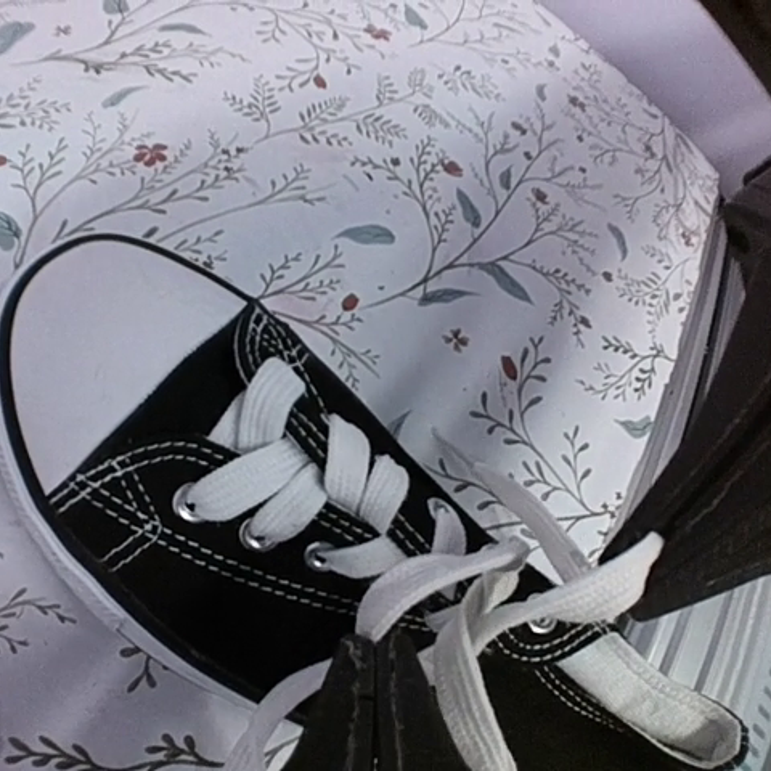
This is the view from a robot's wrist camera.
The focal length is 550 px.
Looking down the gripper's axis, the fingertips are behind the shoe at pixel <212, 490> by 2.8 centimetres.
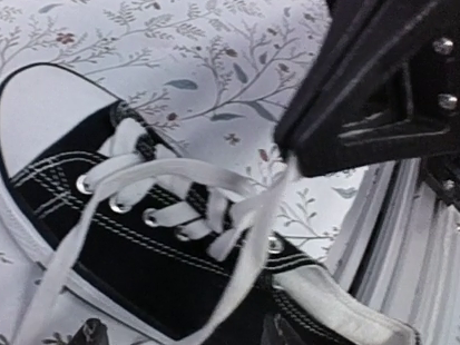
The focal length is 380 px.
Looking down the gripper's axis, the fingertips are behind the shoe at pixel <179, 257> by 6.7 centimetres.
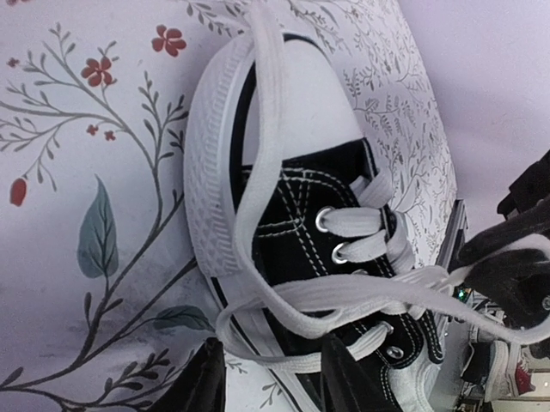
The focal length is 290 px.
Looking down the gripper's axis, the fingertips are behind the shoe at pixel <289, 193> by 2.3 centimetres.
